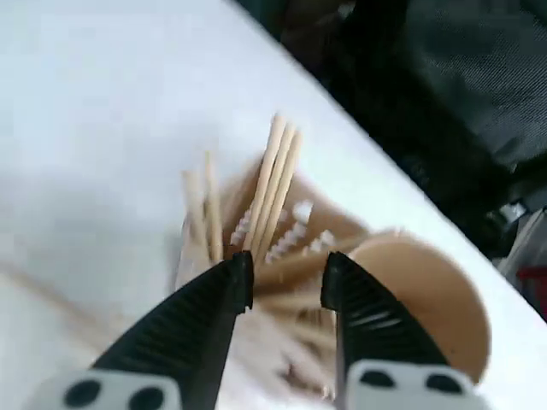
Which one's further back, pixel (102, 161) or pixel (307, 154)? Pixel (307, 154)
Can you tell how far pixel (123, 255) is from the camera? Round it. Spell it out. Thirty-one centimetres
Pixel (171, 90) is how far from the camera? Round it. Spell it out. Thirty-nine centimetres
